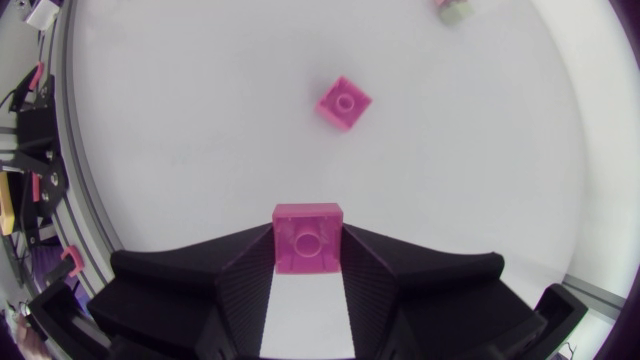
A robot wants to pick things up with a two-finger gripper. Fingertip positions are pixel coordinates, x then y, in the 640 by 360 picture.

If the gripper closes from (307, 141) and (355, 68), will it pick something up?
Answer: Yes

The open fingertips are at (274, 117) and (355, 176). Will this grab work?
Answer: No

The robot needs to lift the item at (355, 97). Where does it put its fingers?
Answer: [[314, 87], [365, 128]]

